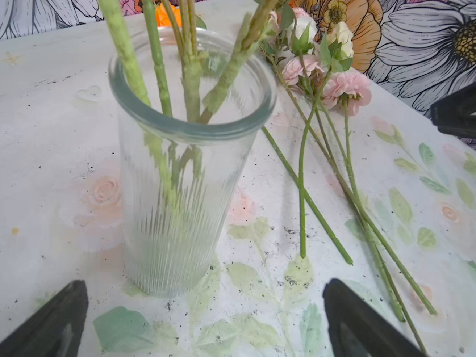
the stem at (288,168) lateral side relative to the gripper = right
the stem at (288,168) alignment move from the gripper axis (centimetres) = 11.3 right / 7.8 down
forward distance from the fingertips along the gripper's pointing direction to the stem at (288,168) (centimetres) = 23.5
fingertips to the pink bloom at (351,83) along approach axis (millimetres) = 347
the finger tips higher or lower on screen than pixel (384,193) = lower
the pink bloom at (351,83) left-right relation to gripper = right
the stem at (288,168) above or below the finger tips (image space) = above
